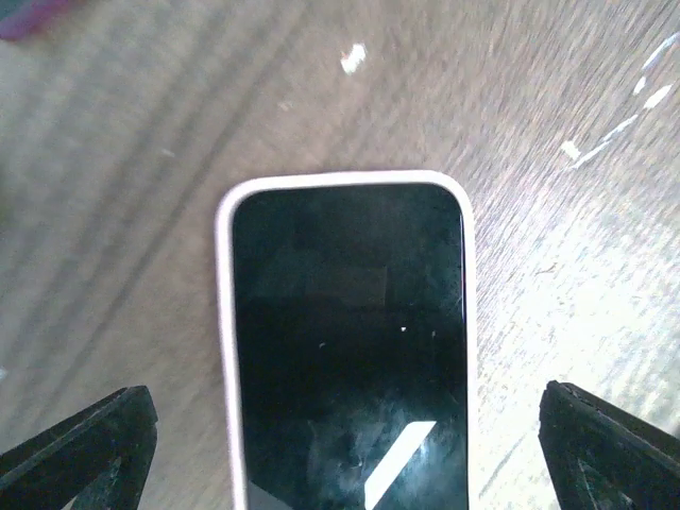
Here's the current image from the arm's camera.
(1) How far is the phone located at <345, 270> in front of your fingers, counting only the gripper's forward direction?
Solution: 48 mm
(2) If I want the fingers aimed exactly at the phone located at <345, 270>, how do I shift them without going forward?
Solution: 0 mm to the left / 12 mm up
